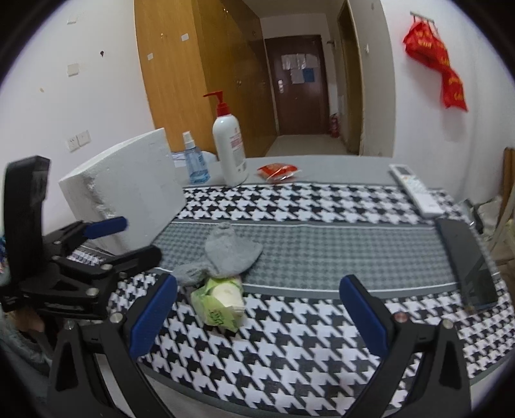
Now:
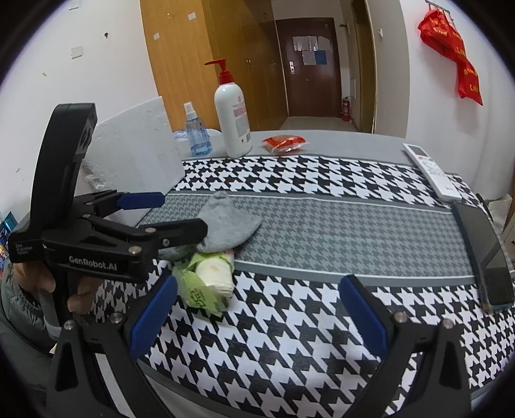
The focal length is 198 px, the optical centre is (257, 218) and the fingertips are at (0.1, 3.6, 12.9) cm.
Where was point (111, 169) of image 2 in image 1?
[119, 199]
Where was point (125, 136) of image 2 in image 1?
[131, 168]
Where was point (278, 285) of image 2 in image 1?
[281, 303]
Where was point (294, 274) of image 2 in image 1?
[294, 293]
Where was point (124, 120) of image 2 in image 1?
[129, 152]
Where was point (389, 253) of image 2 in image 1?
[375, 270]
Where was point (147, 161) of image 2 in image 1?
[152, 191]
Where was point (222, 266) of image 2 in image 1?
[233, 290]
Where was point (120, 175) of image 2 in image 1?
[127, 205]
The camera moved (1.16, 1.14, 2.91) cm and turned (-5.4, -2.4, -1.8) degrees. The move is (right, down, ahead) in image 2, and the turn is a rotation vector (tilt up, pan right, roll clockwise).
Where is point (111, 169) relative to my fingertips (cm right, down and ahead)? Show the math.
Match in image 1: (119, 199)
Lens distortion: too large to triangulate
Depth by eye ≈ 20.4 cm
Right of the camera ≈ -19.4 cm
Down from the camera ≈ -6.5 cm
From the fingertips = (right, down, depth) − fingertips = (-19.4, -6.5, 20.4) − (0.1, 3.6, 12.9) = (-19.5, -10.1, 7.5) cm
Between the fingers? no
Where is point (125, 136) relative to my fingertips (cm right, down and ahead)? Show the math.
Match in image 1: (131, 168)
Lens distortion: too large to triangulate
Depth by eye ≈ 21.2 cm
Right of the camera ≈ -18.4 cm
Down from the camera ≈ -11.4 cm
From the fingertips = (right, down, depth) − fingertips = (-18.4, -11.4, 21.2) − (0.1, 3.6, 12.9) = (-18.5, -15.0, 8.3) cm
Between the fingers? no
